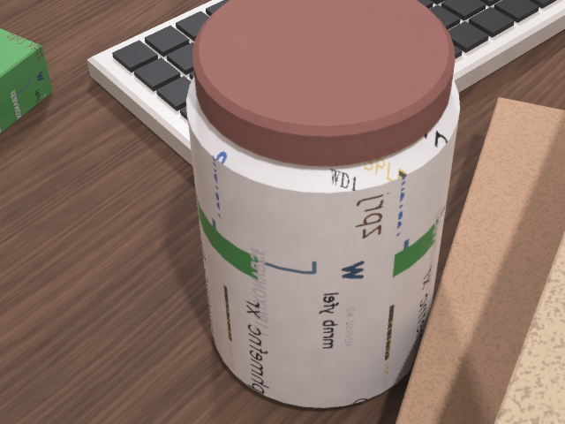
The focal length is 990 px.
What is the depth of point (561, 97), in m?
0.481
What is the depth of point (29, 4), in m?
0.544
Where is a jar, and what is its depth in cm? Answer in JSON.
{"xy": [321, 189], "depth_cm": 27.6}
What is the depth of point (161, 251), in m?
0.416
